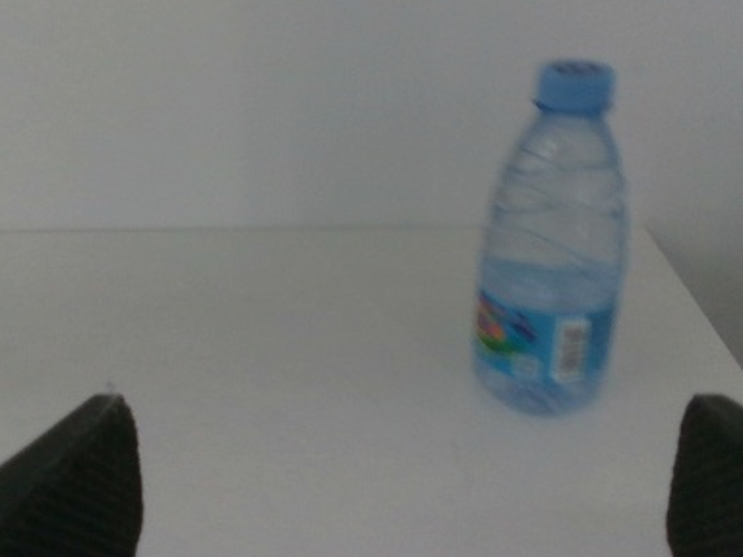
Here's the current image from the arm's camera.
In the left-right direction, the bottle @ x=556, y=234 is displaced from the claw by 2.9 inches right.
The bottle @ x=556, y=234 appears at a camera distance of 14.5 inches.
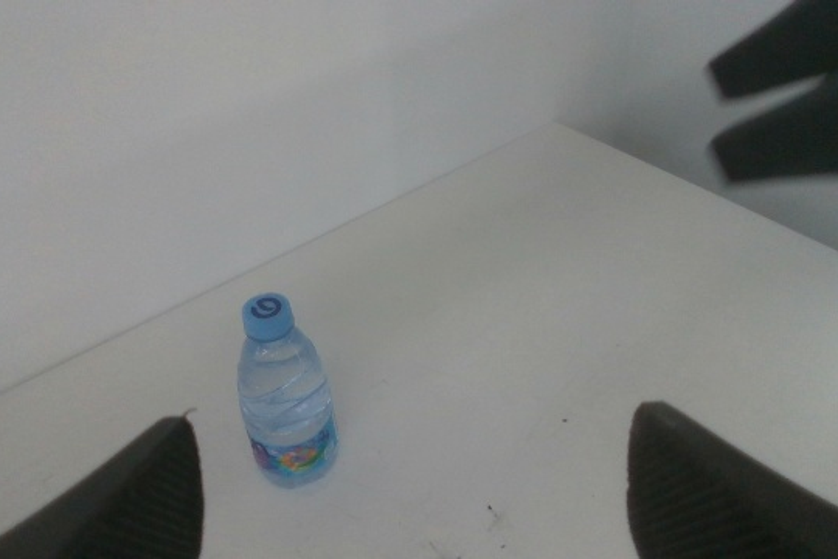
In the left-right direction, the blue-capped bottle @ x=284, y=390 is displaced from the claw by 3.0 inches left.
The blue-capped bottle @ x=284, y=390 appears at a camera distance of 18.6 inches.
